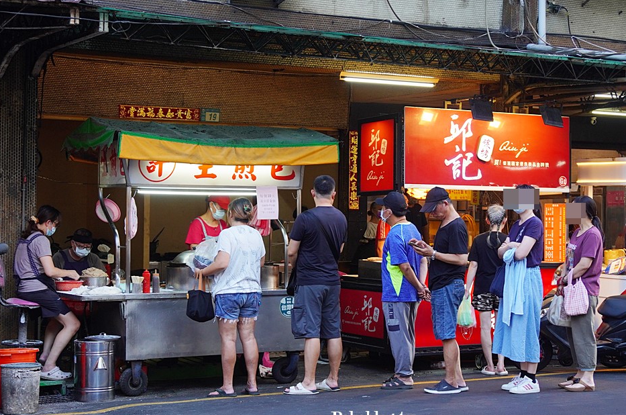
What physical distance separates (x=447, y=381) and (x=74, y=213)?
10133 mm

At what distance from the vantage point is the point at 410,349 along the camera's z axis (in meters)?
8.60

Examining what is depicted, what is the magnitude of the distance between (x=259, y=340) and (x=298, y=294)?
3.60 ft

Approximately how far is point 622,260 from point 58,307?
8297 millimetres

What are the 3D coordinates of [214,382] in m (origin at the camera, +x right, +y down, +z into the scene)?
(-1.10, 1.95, 9.53)

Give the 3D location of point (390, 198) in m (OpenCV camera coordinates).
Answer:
(0.79, -0.09, 8.63)

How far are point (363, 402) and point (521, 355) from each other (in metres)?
1.61

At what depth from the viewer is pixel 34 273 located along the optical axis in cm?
872

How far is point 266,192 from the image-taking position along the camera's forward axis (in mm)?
9767

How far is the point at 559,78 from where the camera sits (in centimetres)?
1127

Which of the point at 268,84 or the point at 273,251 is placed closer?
the point at 268,84

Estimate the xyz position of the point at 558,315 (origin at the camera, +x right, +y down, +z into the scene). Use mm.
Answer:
(2477, 1093, 8570)

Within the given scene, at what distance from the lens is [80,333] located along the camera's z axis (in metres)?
10.1

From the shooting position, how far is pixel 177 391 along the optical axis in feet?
29.1

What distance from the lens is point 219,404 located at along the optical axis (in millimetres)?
7975

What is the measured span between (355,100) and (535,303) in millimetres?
7522

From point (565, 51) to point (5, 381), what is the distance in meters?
7.70

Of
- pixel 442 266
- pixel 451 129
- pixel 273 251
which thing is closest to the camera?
pixel 442 266

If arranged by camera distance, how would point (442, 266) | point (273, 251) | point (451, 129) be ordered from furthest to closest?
point (273, 251) > point (451, 129) > point (442, 266)

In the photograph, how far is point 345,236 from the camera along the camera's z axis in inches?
337

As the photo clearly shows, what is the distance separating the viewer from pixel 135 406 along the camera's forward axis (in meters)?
7.94

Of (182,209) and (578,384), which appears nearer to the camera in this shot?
(578,384)

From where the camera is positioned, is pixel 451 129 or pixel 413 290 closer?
pixel 413 290
